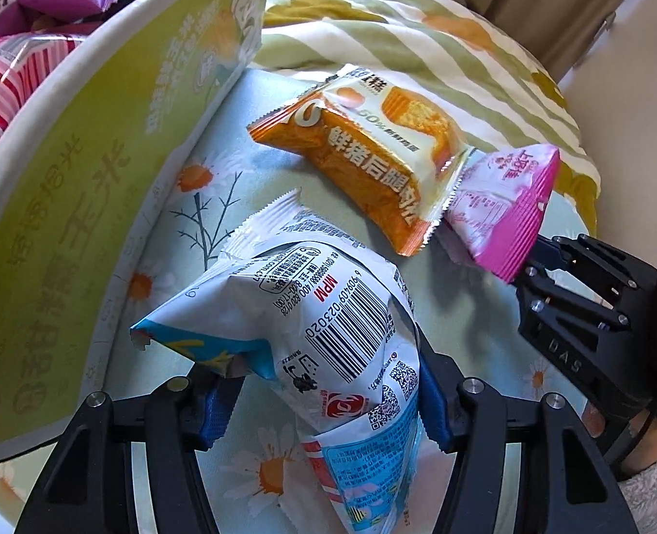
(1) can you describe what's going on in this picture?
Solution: a black gripper has its jaws around a white and blue snack packet covered in barcodes and small print. behind it are an orange packet and a pink one, with another black gripper reaching in from the right. a yellow-green container with chinese writing stands on the left, and there's some striped fabric at the back.
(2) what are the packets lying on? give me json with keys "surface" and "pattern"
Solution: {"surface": "light blue-green cloth or sheet", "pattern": "white daisies with orange centres"}
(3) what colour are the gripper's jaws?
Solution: they're black, with a bit of blue on the inner sides.
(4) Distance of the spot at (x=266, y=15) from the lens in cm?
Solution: 46.1 centimeters
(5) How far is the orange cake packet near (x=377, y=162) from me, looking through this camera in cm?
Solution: 13.8 centimeters
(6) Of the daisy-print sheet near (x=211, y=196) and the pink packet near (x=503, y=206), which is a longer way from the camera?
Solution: the daisy-print sheet
